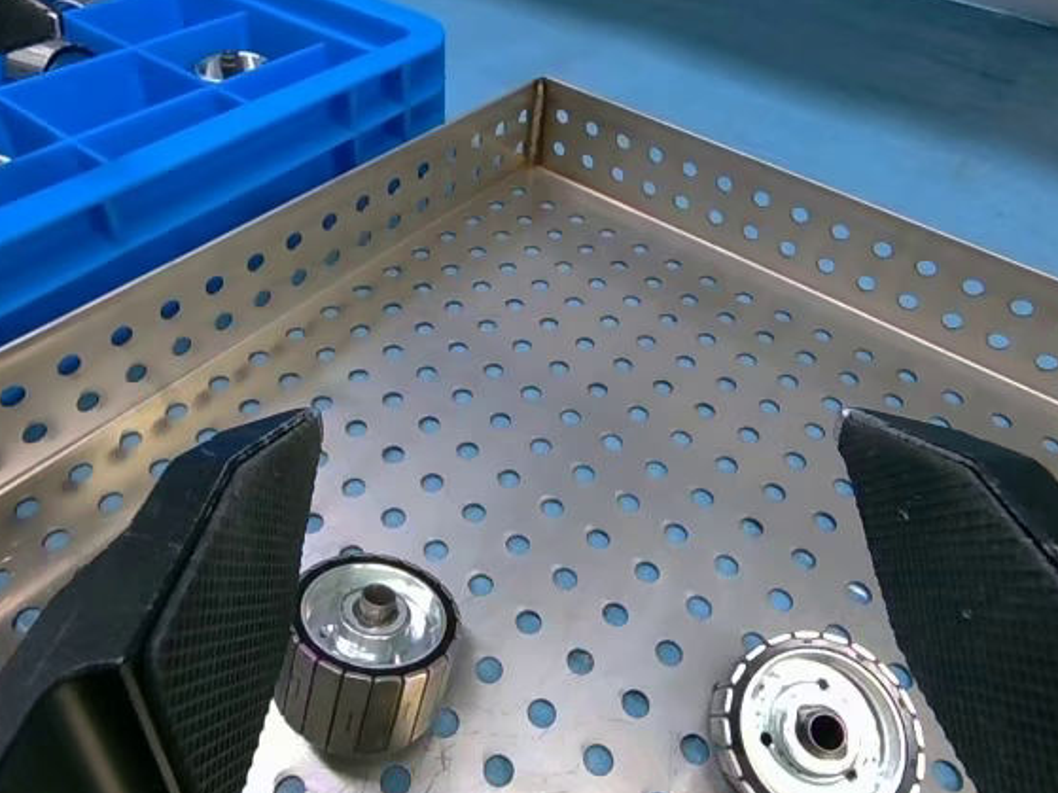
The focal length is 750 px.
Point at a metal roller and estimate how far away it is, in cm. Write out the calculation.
Pixel: (377, 621)
Endpoints: (347, 753), (391, 559)
Apparent size = sqrt((391 - 347)^2 + (753 - 559)^2) = 199 px
True size ≈ 3.9 cm
Distance = focal length * true size / apparent size = 750 * 3.9 / 199 = 14.7 cm
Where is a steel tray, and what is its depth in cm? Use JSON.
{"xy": [580, 332], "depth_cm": 25.2}
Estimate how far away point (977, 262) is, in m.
0.23
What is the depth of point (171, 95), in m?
0.29
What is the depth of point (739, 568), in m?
0.19
